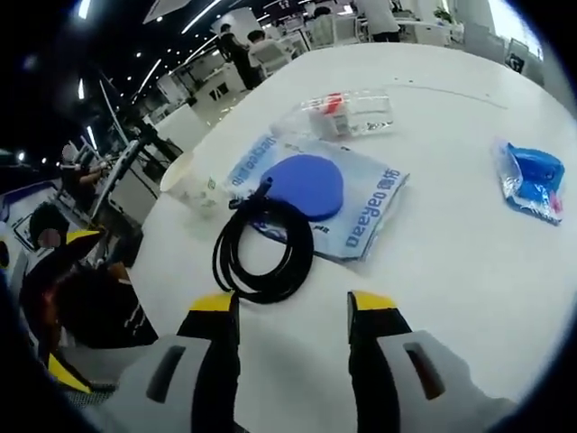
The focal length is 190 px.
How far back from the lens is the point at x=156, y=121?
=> 155 inches, roughly.
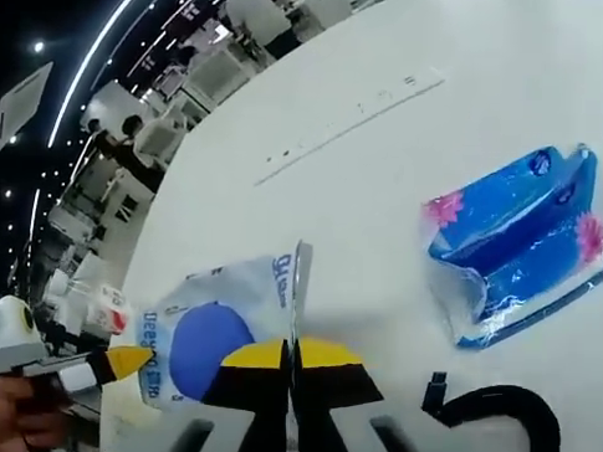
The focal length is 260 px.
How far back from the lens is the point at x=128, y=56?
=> 130 inches, roughly.
